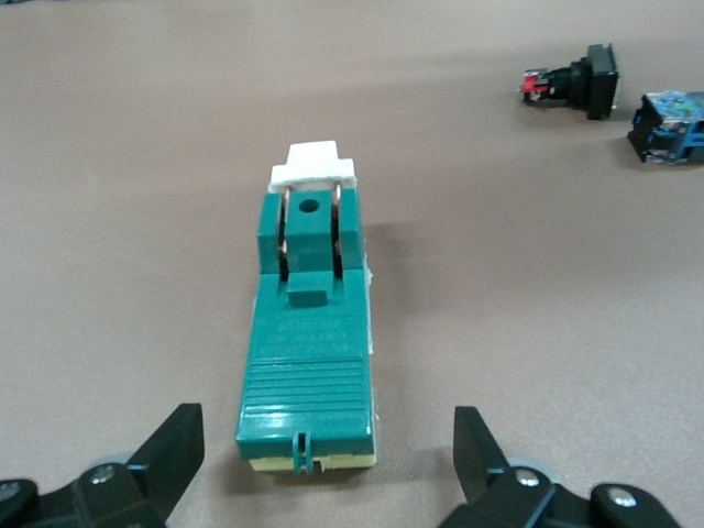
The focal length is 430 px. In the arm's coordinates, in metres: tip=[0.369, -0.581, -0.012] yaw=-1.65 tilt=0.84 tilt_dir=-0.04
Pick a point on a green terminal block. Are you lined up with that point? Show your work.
Green terminal block: at (306, 406)
Where the gripper would land if lowered vertically: (328, 429)
Error right in the image: about -0.004 m
Error up in the image: about -0.005 m (measured in the arm's xy plane; from this camera angle, the point appears above the landing spot)
Image right, in the arm's axes = (cos(yaw), sin(yaw)) = (cos(-1.65), sin(-1.65)) = (-0.079, -0.997)
Image up, in the arm's axes = (-sin(yaw), cos(yaw)) = (0.997, -0.079)
Move = error right * image right + error up * image up = -0.004 * (-0.079, -0.997) + (-0.005) * (0.997, -0.079) = (-0.005, 0.004) m
New position = tip + move = (0.369, -0.581) + (-0.005, 0.004) = (0.364, -0.577) m
Distance to move = sqrt((-0.005)^2 + 0.004^2) = 0.006 m
Lined up (within 0.02 m)? 0.006 < 0.02, so yes
